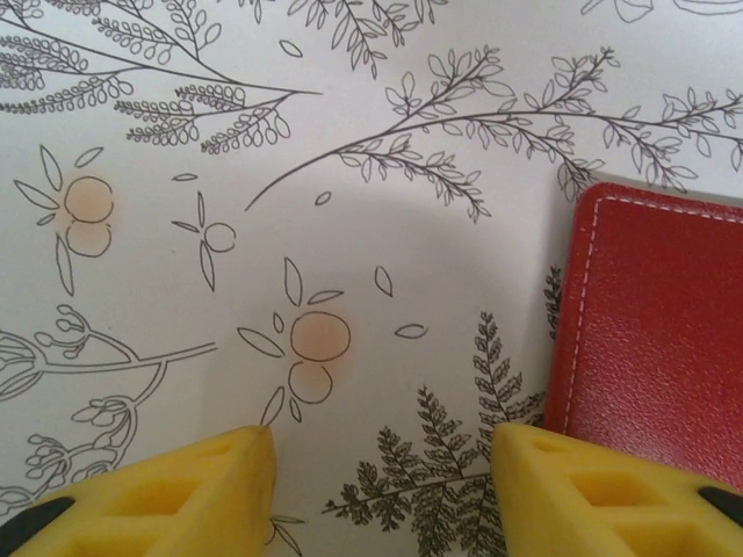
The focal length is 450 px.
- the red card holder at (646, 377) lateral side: right
